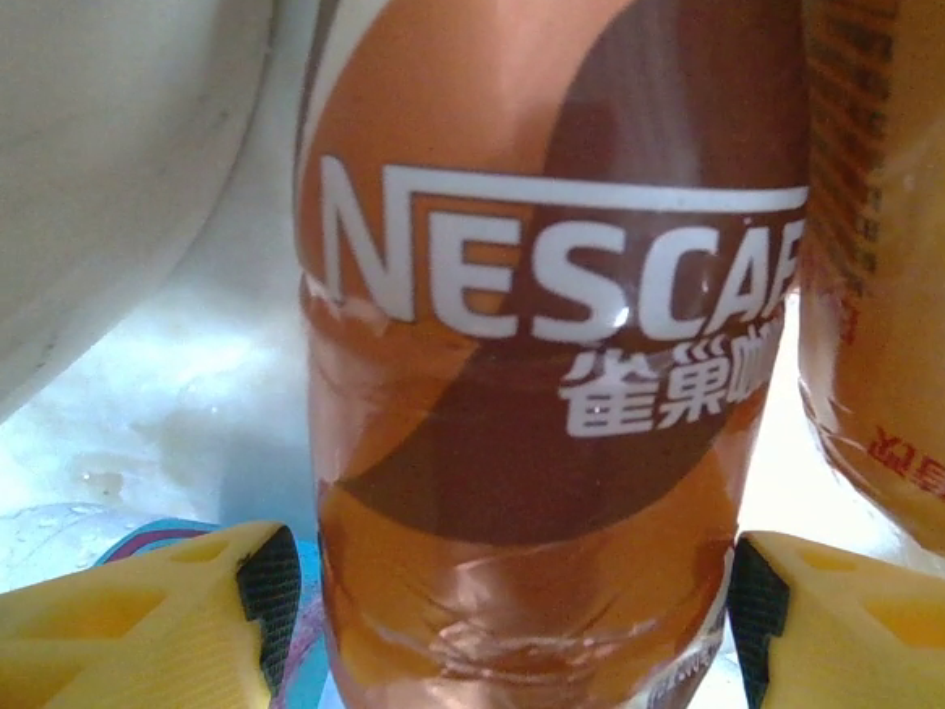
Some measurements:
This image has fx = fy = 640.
How far left/right must the TCP travel to sit in line with the brown Nescafe bottle at <551, 336>, in cm?
Answer: Right: 0.3 centimeters
To point the jaws dead-on at the tan-and-red bottle at <924, 255>, how much should they move horizontally and vertically in the gripper's frame?
[a] right: 3.3 centimeters and down: 5.5 centimeters
[b] left: 3.3 centimeters and down: 5.5 centimeters
[c] right: 3.3 centimeters and up: 5.5 centimeters
[d] left: 3.3 centimeters and up: 5.5 centimeters
Answer: c
As the gripper's camera sees it, which way, up or down, to aim at the brown Nescafe bottle at <551, 336>?
[a] down
[b] up
Answer: b
Estimate the distance from the camera to the tan-and-red bottle at <924, 255>.
[a] 5.1 centimeters
[b] 10.9 centimeters
[c] 23.3 centimeters
Answer: a
